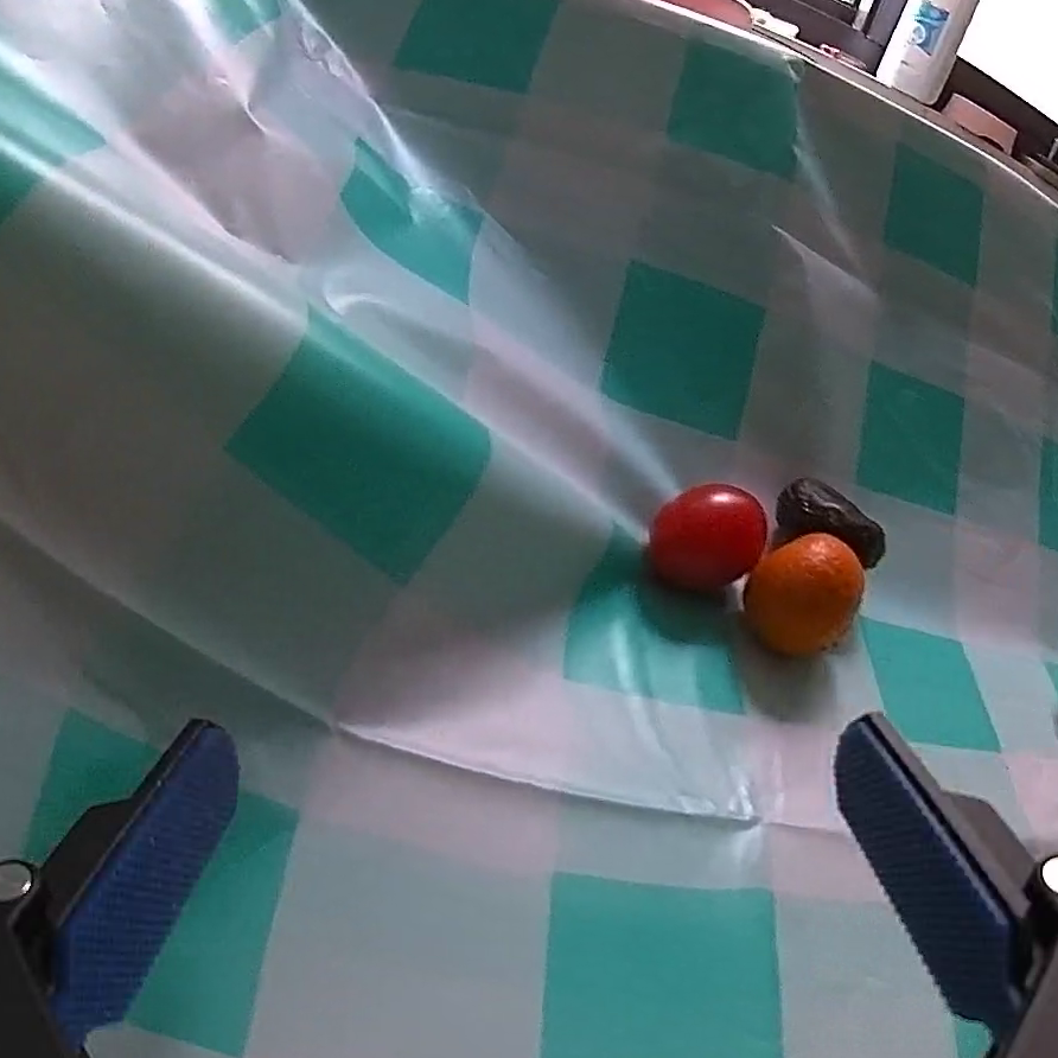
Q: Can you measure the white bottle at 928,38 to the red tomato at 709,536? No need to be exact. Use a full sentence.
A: The actual distance between the white bottle at 928,38 and the red tomato at 709,536 is close to 91 cm.
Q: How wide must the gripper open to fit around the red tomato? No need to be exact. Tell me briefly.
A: The red tomato is approximately 4 cm in width.
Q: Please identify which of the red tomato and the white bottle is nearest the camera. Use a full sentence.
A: Between the red tomato and the white bottle, the one closer to the camera is the red tomato.
